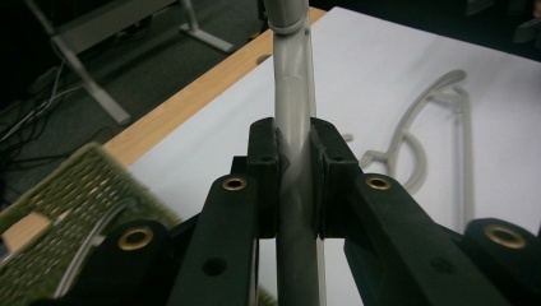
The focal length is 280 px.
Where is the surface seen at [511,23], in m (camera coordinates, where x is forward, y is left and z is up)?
(0.556, -0.485, 0.262)

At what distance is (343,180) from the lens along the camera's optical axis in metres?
0.084

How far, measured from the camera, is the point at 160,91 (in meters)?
1.626

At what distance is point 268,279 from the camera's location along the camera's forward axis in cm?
32.3

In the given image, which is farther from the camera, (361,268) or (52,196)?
(52,196)

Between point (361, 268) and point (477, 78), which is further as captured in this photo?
point (477, 78)

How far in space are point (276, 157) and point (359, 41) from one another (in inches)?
23.52

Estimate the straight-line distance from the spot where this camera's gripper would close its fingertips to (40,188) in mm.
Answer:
310

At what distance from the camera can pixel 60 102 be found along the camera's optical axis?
5.402 feet

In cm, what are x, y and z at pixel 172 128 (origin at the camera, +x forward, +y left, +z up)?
(51.1, 18.0, 4.6)

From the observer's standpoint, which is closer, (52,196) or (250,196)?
(250,196)

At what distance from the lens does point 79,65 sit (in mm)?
1471

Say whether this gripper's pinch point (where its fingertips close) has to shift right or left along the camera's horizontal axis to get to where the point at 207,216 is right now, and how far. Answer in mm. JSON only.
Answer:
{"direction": "left", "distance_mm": 25}

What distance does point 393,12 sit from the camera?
69.7 centimetres

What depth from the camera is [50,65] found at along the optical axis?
5.756ft

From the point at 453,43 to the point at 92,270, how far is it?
0.697m

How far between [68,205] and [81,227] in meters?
0.045

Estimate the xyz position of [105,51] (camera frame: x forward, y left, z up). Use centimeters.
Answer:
(194.6, 117.0, 72.0)

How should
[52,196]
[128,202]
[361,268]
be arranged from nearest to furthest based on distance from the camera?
[361,268], [52,196], [128,202]

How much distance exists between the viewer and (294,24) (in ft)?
0.373

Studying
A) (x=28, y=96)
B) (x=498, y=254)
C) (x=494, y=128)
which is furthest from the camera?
(x=28, y=96)

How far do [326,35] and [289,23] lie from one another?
56.6 cm

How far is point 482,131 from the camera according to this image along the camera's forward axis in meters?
0.426

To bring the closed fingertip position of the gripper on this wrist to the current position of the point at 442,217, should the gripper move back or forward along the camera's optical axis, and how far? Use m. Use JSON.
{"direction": "forward", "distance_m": 0.240}

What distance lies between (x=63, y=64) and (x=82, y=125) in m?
0.547

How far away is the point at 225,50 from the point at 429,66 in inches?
57.46

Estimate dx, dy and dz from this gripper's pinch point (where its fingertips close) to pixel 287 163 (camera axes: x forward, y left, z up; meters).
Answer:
(-0.014, 0.004, -0.002)
